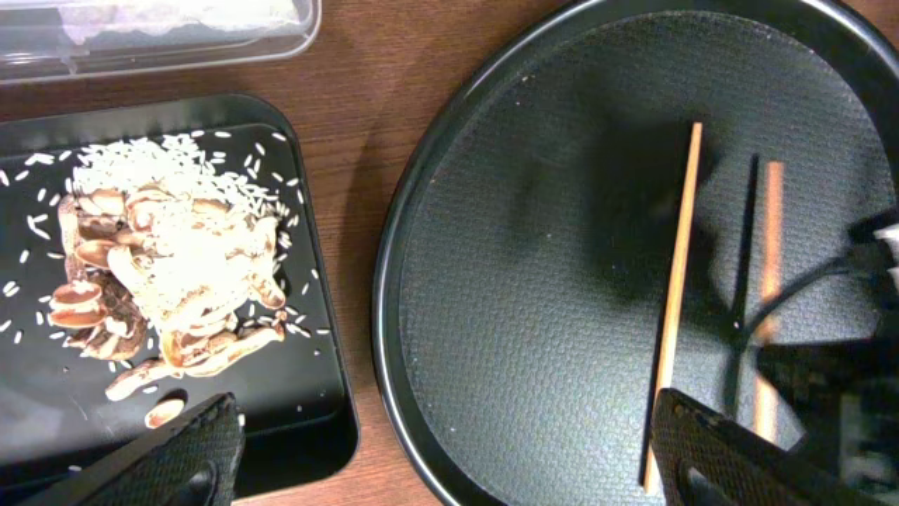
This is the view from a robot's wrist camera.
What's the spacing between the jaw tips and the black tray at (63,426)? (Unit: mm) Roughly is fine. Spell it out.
Two hundred fifty-four millimetres.
